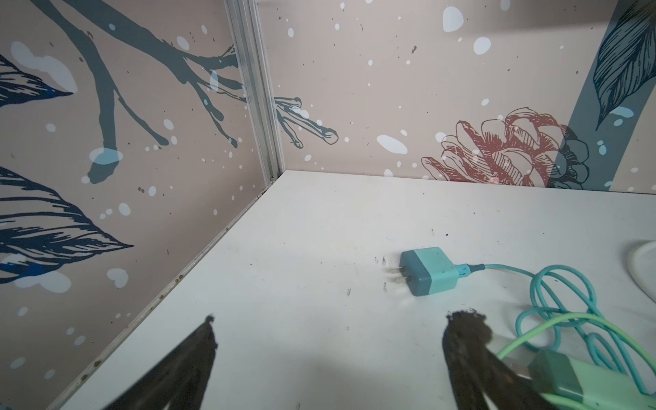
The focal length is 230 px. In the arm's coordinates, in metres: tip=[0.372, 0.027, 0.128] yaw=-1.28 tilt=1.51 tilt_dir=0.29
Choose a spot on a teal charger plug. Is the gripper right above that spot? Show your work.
Teal charger plug: pixel (427, 272)
Going straight down, the gripper lands: below the picture
Error right in the picture ≈ 0.099 m
Error up in the picture ≈ 0.109 m
Picture right, in the arm's axes = (cos(yaw), sin(yaw)) = (cos(-1.28), sin(-1.28)) = (0.287, -0.958)
Picture up, in the arm's axes = (-sin(yaw), cos(yaw)) = (0.958, 0.287)
Move = error right × picture right + error up × picture up = 0.099 × (0.287, -0.958) + 0.109 × (0.958, 0.287) = (0.133, -0.064) m
Target = tip + move = (0.372, 0.027) + (0.133, -0.064) = (0.505, -0.037) m
Length of the move = √(0.133² + (-0.064)²) = 0.148 m
Lined up (within 0.02 m)? 0.148 ≥ 0.02, so no
